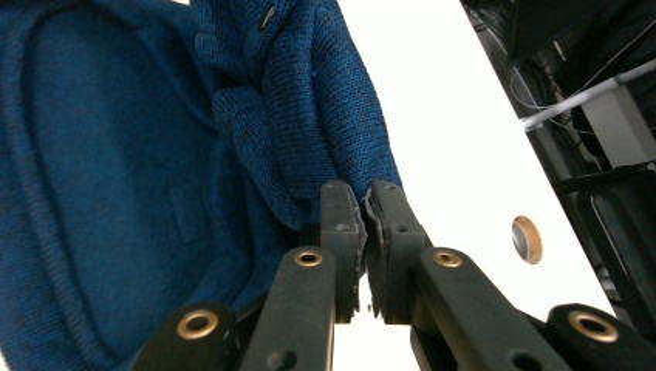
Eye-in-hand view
Give me the direct distance from the dark blue knit garment at pixel [116, 176] to point [228, 45].

about 9.4cm

how far away is point [621, 39] from point [135, 67]

about 196.1cm

Point to a pale table.

[455, 155]

Is point [478, 251] further back in the scene than point [593, 56]?

no

